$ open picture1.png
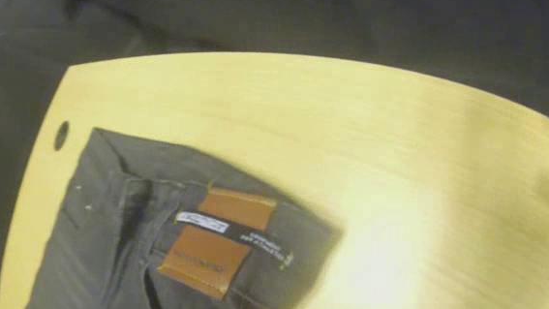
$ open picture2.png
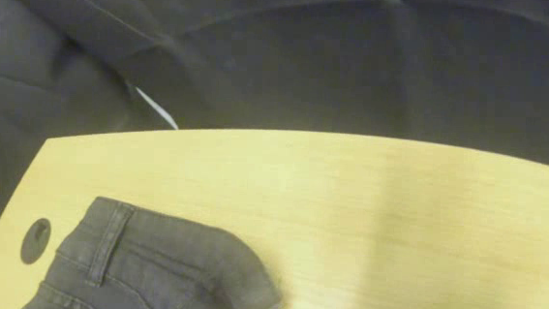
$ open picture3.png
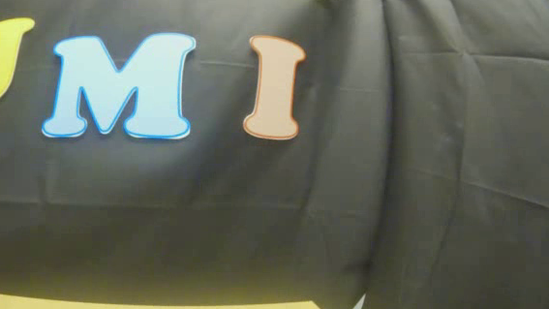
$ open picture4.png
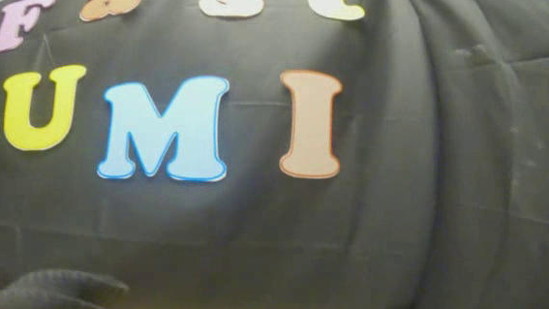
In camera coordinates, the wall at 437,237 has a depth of 745 mm.
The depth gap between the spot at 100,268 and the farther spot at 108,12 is 179 mm.
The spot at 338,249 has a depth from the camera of 756 mm.
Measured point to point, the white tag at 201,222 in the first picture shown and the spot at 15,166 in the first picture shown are 731 mm apart.
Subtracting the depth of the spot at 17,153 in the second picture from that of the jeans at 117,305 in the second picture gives -343 mm.
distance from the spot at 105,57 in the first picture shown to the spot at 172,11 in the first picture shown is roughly 249 mm
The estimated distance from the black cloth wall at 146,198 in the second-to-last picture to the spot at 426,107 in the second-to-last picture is 785 mm.
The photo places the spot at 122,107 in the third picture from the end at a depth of 636 mm.
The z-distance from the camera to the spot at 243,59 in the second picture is 490 mm.
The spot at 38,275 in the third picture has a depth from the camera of 572 mm.
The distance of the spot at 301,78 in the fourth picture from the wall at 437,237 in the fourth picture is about 563 mm.
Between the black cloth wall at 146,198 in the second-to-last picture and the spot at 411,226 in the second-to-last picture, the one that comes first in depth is the black cloth wall at 146,198 in the second-to-last picture.
